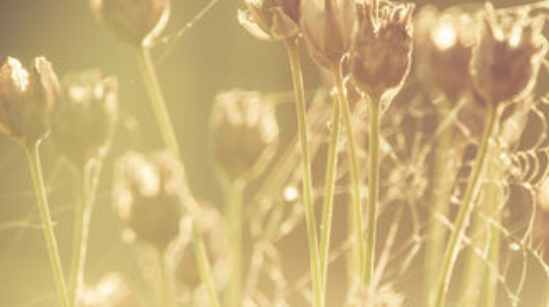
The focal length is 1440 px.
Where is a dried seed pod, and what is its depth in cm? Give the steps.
Position in the image: (507, 56)
Opposite edges: (494, 105), (517, 14)
Size in pixels = sqrt((517 - 494)^2 + (105 - 14)^2) = 94 px
True size: about 1.1 cm
Distance = focal length * true size / size in pixels = 1440 * 1.1 / 94 = 16.9 cm
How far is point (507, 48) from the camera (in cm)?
17.0
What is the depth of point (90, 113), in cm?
19.3
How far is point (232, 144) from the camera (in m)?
0.215
